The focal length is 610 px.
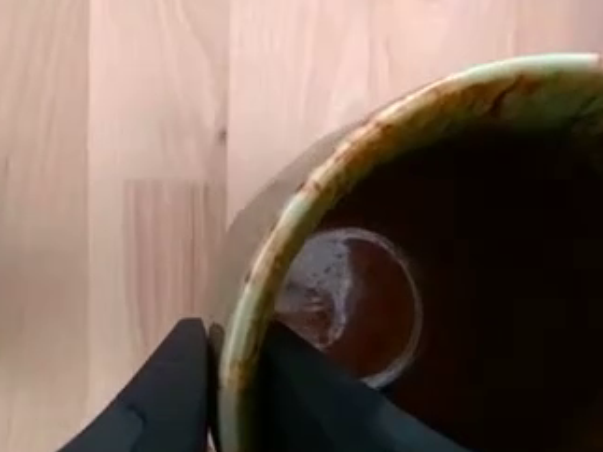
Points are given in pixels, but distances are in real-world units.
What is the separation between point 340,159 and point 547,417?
100 mm

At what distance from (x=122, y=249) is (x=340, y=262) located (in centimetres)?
7.3

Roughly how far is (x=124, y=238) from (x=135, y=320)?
0.028 meters

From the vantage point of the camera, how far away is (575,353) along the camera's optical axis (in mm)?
153

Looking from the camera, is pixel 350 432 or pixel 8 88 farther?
pixel 8 88

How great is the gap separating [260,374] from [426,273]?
10.0 centimetres

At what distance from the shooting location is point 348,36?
0.210 metres

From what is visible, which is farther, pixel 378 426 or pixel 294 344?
pixel 294 344

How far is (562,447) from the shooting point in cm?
15.0

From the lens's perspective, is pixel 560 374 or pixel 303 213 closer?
pixel 303 213

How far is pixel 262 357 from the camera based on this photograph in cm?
9.5

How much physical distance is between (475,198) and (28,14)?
15.3 centimetres

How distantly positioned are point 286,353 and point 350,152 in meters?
0.031

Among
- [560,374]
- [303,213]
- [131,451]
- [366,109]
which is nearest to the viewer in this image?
[131,451]

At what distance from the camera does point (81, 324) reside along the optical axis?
19.8cm

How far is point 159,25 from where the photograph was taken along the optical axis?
20.1 centimetres

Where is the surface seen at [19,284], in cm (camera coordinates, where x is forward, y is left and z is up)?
(19.5, 9.6, -2.0)

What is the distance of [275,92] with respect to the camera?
0.206m

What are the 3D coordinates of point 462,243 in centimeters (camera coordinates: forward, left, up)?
(17.2, -4.1, -0.5)

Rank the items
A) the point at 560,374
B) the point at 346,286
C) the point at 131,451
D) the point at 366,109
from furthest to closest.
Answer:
the point at 366,109 → the point at 346,286 → the point at 560,374 → the point at 131,451

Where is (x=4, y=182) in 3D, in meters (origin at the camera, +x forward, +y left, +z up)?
(0.194, 0.101, 0.015)

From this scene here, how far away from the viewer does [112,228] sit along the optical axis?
0.199 meters

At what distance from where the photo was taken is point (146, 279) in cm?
20.1
